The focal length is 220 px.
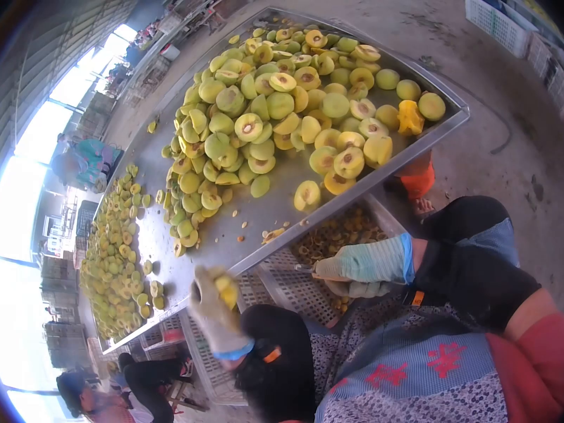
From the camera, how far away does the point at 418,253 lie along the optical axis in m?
0.227

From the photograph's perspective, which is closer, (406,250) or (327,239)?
(406,250)

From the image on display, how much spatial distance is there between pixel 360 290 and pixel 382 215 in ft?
0.807

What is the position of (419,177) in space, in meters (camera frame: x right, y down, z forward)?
(0.384, -0.101, 0.514)

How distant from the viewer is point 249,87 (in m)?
0.413

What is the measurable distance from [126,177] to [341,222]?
123.3 centimetres

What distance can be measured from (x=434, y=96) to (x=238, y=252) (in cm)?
56.4

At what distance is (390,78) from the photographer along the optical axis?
38.6cm

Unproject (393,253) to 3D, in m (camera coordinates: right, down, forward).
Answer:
(0.138, 0.051, 0.241)

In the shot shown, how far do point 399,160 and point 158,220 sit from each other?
0.840 meters

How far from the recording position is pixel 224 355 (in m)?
0.265

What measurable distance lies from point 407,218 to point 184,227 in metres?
0.769

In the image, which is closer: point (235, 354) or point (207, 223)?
point (235, 354)

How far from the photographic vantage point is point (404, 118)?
341mm

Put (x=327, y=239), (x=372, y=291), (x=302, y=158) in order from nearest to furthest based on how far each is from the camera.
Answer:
(x=372, y=291), (x=302, y=158), (x=327, y=239)

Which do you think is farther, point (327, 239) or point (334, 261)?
point (327, 239)

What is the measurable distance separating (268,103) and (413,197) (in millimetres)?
570

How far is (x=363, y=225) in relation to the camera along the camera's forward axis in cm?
75.8

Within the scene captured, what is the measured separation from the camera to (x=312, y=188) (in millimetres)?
411

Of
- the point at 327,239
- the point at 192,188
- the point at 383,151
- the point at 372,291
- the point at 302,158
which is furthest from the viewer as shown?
the point at 327,239

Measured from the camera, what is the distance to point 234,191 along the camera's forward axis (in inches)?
22.81

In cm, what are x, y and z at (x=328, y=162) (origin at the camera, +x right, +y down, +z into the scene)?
(8.9, -9.5, 40.5)

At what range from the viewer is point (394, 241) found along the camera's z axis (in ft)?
0.828
